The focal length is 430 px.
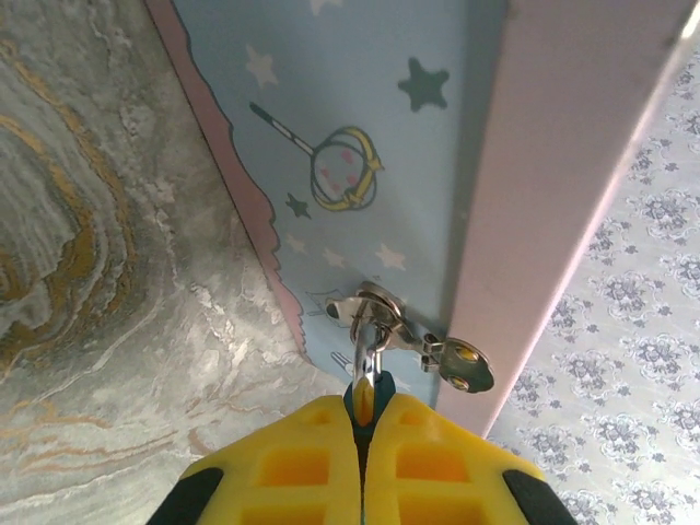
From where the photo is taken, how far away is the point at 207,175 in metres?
0.096

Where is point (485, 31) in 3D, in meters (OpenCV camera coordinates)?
(0.012, -0.022, 0.041)

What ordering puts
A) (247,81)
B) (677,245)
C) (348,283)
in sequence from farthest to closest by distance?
(677,245) → (348,283) → (247,81)

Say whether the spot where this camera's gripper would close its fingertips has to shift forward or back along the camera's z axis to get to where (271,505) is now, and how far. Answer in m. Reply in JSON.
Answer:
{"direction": "back", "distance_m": 0.035}

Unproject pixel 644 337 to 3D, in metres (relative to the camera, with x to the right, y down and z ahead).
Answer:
(0.376, 0.097, 0.552)

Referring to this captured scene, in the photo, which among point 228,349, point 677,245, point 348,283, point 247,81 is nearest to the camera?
point 247,81

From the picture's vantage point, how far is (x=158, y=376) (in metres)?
0.109

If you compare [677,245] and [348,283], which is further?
[677,245]

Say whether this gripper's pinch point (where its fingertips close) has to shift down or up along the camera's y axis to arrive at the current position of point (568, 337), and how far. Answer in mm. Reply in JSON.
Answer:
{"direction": "down", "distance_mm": 68}

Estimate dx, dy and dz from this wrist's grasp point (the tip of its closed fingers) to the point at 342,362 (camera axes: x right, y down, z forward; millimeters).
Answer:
(-6, 0, 56)

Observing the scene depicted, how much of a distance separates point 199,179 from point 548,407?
62.4cm

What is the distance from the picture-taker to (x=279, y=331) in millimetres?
152

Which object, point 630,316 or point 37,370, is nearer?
point 37,370

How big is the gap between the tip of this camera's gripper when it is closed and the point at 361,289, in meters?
0.029

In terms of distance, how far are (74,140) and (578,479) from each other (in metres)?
0.686

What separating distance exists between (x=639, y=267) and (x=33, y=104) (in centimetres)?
65.2

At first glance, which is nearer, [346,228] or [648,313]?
[346,228]

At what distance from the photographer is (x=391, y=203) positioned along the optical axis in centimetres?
6.7

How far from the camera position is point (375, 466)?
6.3cm

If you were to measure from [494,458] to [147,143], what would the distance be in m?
0.082

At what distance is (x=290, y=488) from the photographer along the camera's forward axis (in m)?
0.058

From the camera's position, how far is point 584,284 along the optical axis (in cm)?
58.5

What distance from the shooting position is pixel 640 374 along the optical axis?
21.74 inches

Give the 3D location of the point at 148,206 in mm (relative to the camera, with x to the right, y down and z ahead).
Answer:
(-42, -12, 86)

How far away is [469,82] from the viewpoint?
1.78 inches

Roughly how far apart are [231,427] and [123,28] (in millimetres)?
126

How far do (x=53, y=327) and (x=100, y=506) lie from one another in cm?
6.1
